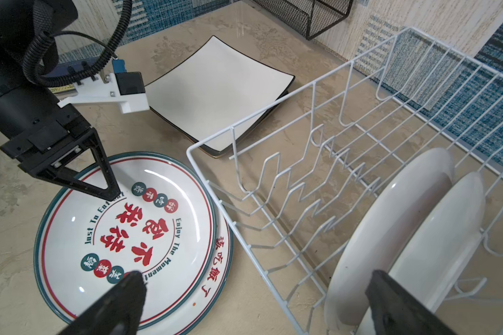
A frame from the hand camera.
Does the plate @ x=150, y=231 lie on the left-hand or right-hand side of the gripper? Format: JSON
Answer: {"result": "left"}
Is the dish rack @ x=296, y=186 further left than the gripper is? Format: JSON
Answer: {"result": false}
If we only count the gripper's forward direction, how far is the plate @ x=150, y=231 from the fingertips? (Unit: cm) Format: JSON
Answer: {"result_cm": 17.9}
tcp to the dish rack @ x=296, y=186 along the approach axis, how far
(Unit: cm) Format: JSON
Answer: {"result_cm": 24.1}
